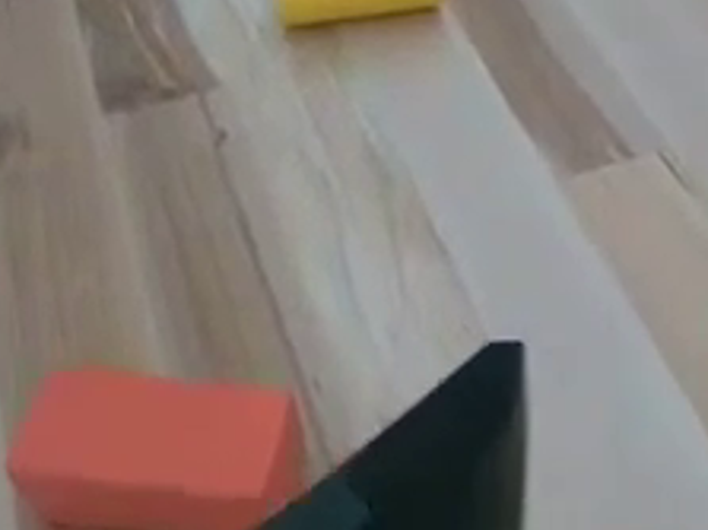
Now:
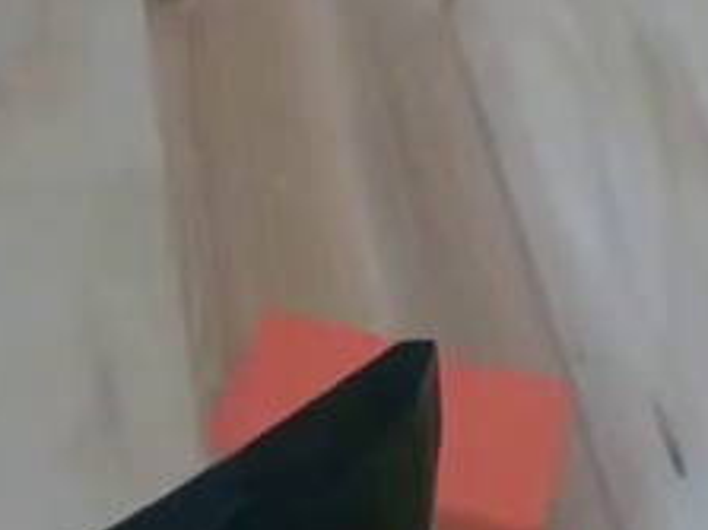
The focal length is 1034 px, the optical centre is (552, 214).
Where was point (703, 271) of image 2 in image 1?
[419, 318]
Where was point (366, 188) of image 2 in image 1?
[150, 286]
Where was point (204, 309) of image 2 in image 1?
[15, 388]
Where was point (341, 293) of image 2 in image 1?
[128, 365]
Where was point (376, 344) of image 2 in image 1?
[138, 380]
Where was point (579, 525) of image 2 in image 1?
hidden
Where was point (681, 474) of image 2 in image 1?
hidden
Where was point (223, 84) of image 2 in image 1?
[35, 220]
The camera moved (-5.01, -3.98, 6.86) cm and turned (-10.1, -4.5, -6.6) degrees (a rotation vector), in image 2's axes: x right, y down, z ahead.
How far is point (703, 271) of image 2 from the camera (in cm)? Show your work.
In image 1: (419, 318)
Lens distortion: small
Corrected for the turn = (419, 318) rotated by (10.1, 4.5, 6.6) degrees = (501, 124)
Parallax in x = 501 - 703 = -202 px
Pixels from centre = 501 - 552 = -51 px
Depth = (focal length * move right - pixels from centre * move ahead) / parallax = (1034 * (-5.01) - (-51) * 6.86) / (-202) = (-5180.34 - (-349.86)) / (-202) = -4830.48 / (-202) = 23.9 cm
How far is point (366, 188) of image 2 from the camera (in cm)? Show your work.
In image 1: (150, 286)
Lens distortion: small
Corrected for the turn = (150, 286) rotated by (10.1, 4.5, 6.6) degrees = (243, 63)
Parallax in y = 63 - 188 = -125 px
Pixels from centre = 63 - 214 = -151 px
Depth = (focal length * move down - pixels from centre * move ahead) / parallax = (1034 * (-3.98) - (-151) * 6.86) / (-125) = (-4115.32 - (-1035.86)) / (-125) = -3079.46 / (-125) = 24.6 cm
